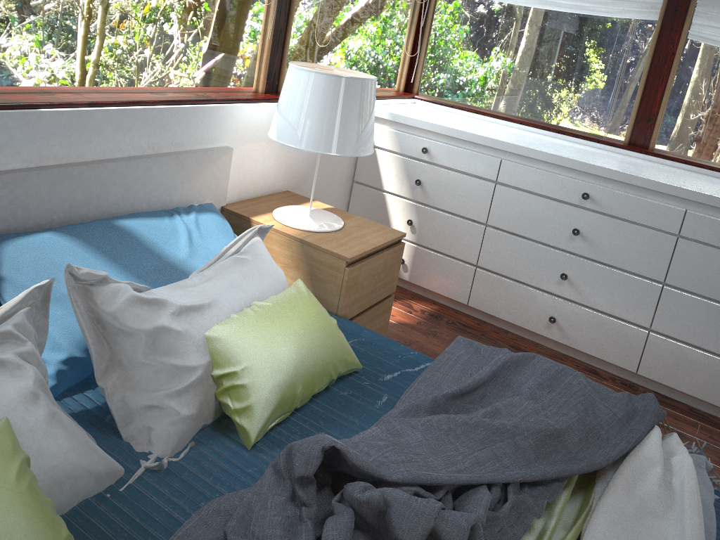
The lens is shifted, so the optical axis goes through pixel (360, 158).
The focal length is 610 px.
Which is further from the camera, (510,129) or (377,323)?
(510,129)

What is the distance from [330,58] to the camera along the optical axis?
304 cm

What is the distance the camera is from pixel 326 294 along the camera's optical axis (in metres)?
2.14

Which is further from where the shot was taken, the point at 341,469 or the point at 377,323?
the point at 377,323

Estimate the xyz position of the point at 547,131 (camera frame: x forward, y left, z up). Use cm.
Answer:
(329, -100, 14)

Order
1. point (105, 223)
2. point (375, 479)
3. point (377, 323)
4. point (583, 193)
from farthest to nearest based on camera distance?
1. point (583, 193)
2. point (377, 323)
3. point (105, 223)
4. point (375, 479)

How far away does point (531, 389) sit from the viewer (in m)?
1.62

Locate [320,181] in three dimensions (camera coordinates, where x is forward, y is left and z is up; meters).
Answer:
(3.00, 0.19, -0.11)

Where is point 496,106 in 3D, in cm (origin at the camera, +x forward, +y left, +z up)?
(355, -79, 30)

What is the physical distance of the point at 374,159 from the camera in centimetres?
317

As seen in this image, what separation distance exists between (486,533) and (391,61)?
108 inches

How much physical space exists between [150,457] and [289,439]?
1.03ft

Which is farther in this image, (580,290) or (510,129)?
(510,129)

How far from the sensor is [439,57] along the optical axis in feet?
12.1

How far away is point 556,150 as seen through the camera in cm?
281

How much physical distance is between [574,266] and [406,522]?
188cm

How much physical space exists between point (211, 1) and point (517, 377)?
1652mm

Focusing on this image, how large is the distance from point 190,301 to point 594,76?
8.32 feet

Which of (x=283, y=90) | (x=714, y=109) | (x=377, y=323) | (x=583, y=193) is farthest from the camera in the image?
(x=714, y=109)

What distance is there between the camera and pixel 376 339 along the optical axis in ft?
6.57

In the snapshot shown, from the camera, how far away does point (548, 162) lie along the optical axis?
271cm

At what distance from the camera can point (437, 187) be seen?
3.00 meters

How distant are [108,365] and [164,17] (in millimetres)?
1198
